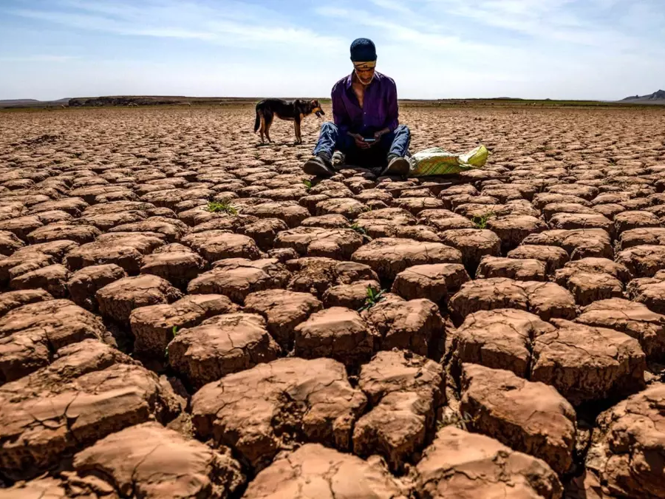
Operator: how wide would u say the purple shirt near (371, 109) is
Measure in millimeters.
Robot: 465 millimeters
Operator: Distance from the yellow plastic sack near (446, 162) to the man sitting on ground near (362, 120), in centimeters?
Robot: 81.6 centimeters
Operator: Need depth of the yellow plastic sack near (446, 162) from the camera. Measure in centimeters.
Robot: 374.9 centimeters
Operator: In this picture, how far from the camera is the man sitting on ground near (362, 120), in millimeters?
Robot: 4199 millimeters
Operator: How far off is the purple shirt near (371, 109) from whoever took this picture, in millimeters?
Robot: 4123 millimeters
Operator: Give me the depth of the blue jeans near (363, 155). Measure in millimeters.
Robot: 4249 millimeters
